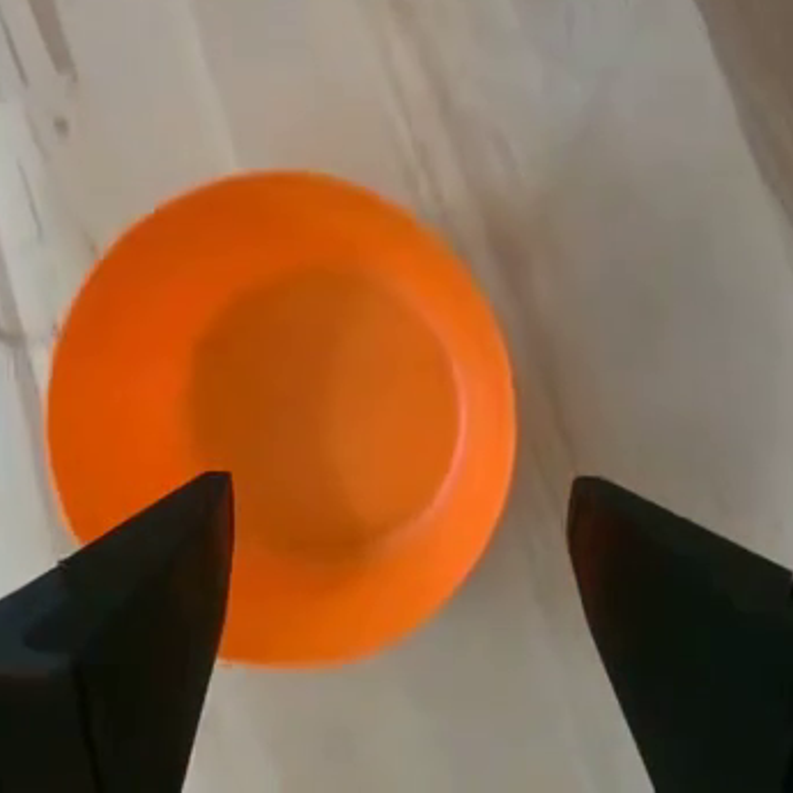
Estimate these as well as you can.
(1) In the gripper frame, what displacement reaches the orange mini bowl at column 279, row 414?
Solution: Left: 3.1 centimetres, down: 2.7 centimetres, forward: 10.6 centimetres
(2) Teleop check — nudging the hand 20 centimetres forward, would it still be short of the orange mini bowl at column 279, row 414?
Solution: No
